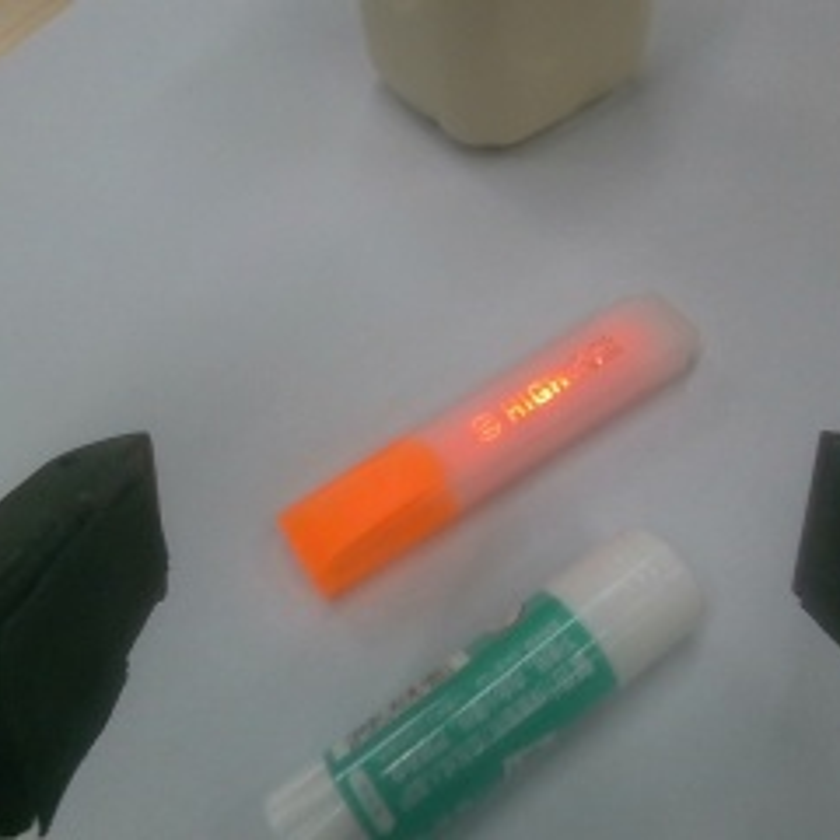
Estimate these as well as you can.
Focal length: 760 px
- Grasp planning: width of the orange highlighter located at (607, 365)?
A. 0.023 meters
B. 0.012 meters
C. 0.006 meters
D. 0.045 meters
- A.
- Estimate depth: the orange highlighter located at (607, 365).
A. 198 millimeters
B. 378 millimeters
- A.
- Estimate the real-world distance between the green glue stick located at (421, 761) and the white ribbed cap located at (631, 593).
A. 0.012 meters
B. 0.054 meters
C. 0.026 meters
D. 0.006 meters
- B.
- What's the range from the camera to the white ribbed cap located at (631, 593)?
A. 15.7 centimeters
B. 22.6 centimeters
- A.
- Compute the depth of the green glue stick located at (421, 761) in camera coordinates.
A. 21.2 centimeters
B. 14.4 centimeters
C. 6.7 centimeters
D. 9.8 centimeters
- B.
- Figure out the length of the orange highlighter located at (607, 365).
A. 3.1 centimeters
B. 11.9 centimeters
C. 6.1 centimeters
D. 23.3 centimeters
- B.
